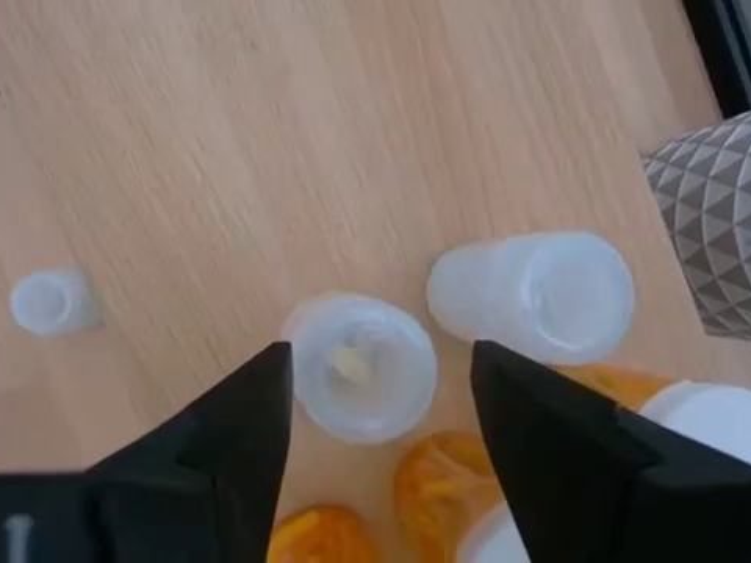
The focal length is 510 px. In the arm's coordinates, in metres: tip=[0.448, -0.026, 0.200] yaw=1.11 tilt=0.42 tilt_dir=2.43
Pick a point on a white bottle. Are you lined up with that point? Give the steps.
White bottle: pixel (531, 291)
Going straight down, the gripper lands at: (342, 346)
Error right in the picture ≈ 0.035 m
Error up in the picture ≈ 0.016 m
Picture right, in the arm's axes = (cos(yaw), sin(yaw)) = (cos(1.11), sin(1.11)) = (0.445, 0.896)
Picture up, in the arm's axes = (-sin(yaw), cos(yaw)) = (-0.896, 0.445)
Move = error right × picture right + error up × picture up = 0.035 × (0.445, 0.896) + 0.016 × (-0.896, 0.445) = (0.001, 0.038) m
Target = tip + move = (0.448, -0.026) + (0.001, 0.038) = (0.449, 0.012) m
Distance to move = √(0.001² + 0.038²) = 0.038 m
Lined up (within 0.02 m)? 0.038 ≥ 0.02, so no
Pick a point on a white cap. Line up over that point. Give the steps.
White cap: pixel (55, 307)
Going straight down, the gripper lands at: (342, 346)
Error right in the picture ≈ -0.123 m
Error up in the picture ≈ 0.012 m
Picture right, in the arm's axes = (cos(yaw), sin(yaw)) = (cos(1.11), sin(1.11)) = (0.445, 0.896)
Picture up, in the arm's axes = (-sin(yaw), cos(yaw)) = (-0.896, 0.445)
Move = error right × picture right + error up × picture up = -0.123 × (0.445, 0.896) + 0.012 × (-0.896, 0.445) = (-0.065, -0.105) m
Target = tip + move = (0.448, -0.026) + (-0.065, -0.105) = (0.383, -0.131) m
Distance to move = √((-0.065)² + (-0.105)²) = 0.123 m
Lined up before the move (within 0.02 m)? 0.123 ≥ 0.02, so no
